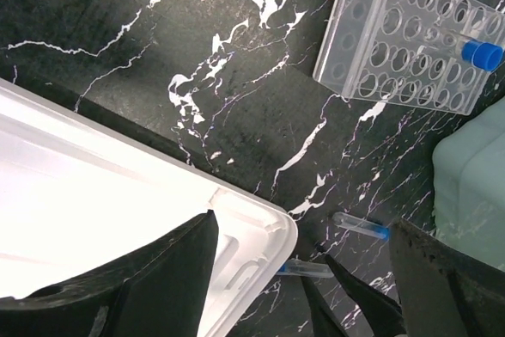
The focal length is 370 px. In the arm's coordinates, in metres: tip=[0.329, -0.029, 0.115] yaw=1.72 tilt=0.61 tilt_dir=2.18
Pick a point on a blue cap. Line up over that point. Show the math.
Blue cap: at (483, 53)
Spot straight below the gripper: (212, 119)
Error right in the picture: about 0.114 m
Error up in the picture: about 0.043 m
Picture right, in the arm's axes = (cos(yaw), sin(yaw)) = (cos(1.72), sin(1.72)) = (-0.149, 0.989)
Picture up, in the arm's axes = (-sin(yaw), cos(yaw)) = (-0.989, -0.149)
Move = error right * picture right + error up * picture up = 0.114 * (-0.149, 0.989) + 0.043 * (-0.989, -0.149) = (-0.060, 0.106) m
New position = tip + move = (0.329, -0.029) + (-0.060, 0.106) = (0.269, 0.077) m
Distance to move = sqrt((-0.060)^2 + 0.106^2) = 0.122 m
Lined up before the move (within 0.02 m)? 0.122 >= 0.02, so no
